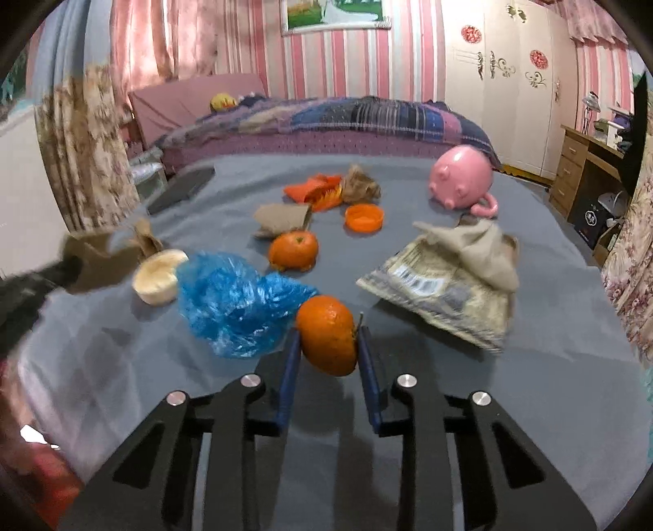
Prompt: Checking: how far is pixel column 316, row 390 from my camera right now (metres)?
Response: I'd estimate 0.126 metres.

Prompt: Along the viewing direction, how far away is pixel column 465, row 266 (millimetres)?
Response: That's 153 millimetres.

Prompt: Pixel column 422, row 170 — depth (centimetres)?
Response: Looks like 35.0 centimetres.

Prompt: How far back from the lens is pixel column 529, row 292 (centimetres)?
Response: Estimated at 16.5 centimetres.

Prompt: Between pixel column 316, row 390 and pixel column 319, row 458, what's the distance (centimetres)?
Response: Close to 3.9 centimetres.

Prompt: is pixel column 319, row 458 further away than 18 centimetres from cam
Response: no

